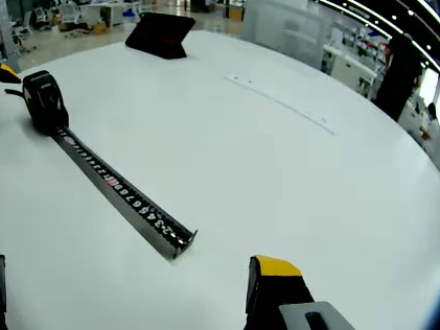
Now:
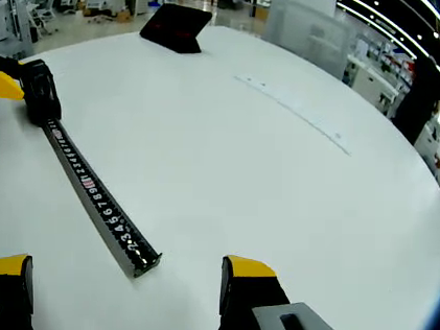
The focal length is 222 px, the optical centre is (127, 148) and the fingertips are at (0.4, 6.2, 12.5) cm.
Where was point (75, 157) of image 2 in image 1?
[93, 159]
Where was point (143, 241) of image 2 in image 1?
[176, 224]
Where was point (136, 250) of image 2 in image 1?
[171, 233]
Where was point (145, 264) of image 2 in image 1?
[183, 244]
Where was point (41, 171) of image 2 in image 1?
[57, 175]
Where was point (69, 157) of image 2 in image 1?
[87, 160]
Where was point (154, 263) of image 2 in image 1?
[189, 242]
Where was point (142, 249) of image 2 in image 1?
[177, 231]
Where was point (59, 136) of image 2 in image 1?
[71, 142]
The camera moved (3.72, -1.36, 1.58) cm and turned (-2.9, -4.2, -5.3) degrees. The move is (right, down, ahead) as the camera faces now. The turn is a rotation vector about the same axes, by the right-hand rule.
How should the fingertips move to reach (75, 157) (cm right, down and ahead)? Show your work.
In image 1: (93, 159)
Lens distortion: small
Corrected for the turn = (93, 159) rotated by (2.9, 4.2, 5.3) degrees = (109, 145)
Disparity in x = 109 - 75 = 34 px
Pixels from centre = 109 - 127 = -18 px
Depth = (focal length * move right - pixels from centre * move ahead) / disparity = (222 * 3.72 - (-18) * 1.58) / 34 = (825.84 - (-28.44)) / 34 = 854.28 / 34 = 25.1 cm
Right of the camera = (x - centre x) * depth / focal length = (75 - 127) * 25.1 / 222 = -5.9 cm
Down from the camera = (y - centre y) * depth / focal length = (157 - 148) * 25.1 / 222 = 1.0 cm
From the fingertips = (right, down, depth) - fingertips = (-5.9, 1.0, 25.1) - (0.4, 6.2, 12.5) = (-6.3, -5.2, 12.6) cm
Between the fingers? no
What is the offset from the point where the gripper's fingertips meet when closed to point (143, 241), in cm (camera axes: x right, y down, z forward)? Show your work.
In image 1: (176, 224)
Lens distortion: small
Corrected for the turn = (176, 224) rotated by (2.9, 4.2, 5.3) degrees = (186, 218)
Disparity in x = 186 - 143 = 43 px
Pixels from centre = 186 - 127 = 59 px
Depth = (focal length * move right - pixels from centre * move ahead) / disparity = (222 * 3.72 - 59 * 1.58) / 43 = (825.84 - 93.22) / 43 = 732.62 / 43 = 17.0 cm
Right of the camera: about 1.3 cm
Down from the camera: about 7.6 cm
From the fingertips = (right, down, depth) - fingertips = (1.3, 7.6, 17.0) - (0.4, 6.2, 12.5) = (0.9, 1.4, 4.5) cm
Between the fingers? no
